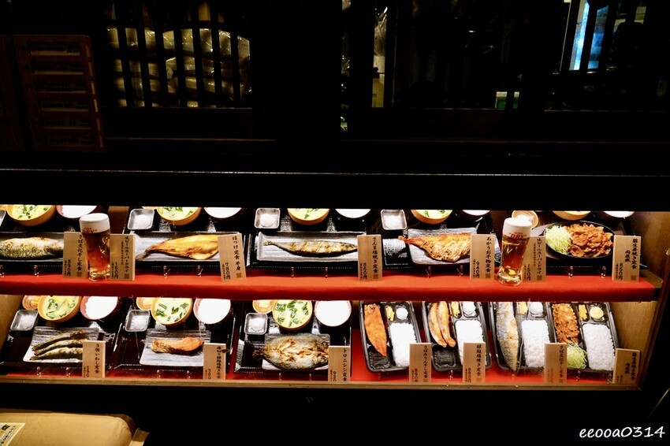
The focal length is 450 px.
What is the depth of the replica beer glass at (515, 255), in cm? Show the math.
Edge pixels: (519, 217), (507, 284)
True size ~ 17.7 cm
Apparent size = sqrt((519 - 507)**2 + (284 - 217)**2) = 68 px
Depth = focal length * true size / apparent size = 450 * 17.7 / 68 = 117.1 cm
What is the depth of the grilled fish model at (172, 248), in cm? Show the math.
Edge pixels: (142, 252), (218, 252)
True size ~ 20.8 cm
Apparent size = 218 - 142 = 76 px
Depth = focal length * true size / apparent size = 450 * 20.8 / 76 = 123.2 cm
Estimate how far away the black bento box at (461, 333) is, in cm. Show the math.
Edge pixels: (454, 301), (454, 373)
True size ~ 21.8 cm
Apparent size = 373 - 301 = 72 px
Depth = focal length * true size / apparent size = 450 * 21.8 / 72 = 136.2 cm
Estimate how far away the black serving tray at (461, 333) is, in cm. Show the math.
Edge pixels: (454, 301), (454, 372)
True size ~ 21.7 cm
Apparent size = 372 - 301 = 71 px
Depth = focal length * true size / apparent size = 450 * 21.7 / 71 = 137.5 cm
